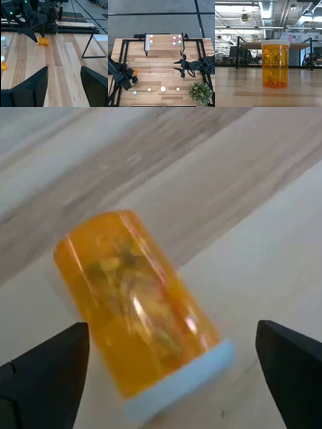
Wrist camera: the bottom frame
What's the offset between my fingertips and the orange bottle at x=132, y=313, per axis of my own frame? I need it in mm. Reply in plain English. Seen from the gripper's frame, the fingertips reach the orange bottle at x=132, y=313 by moving 14 mm left, 8 mm up and 1 mm forward.
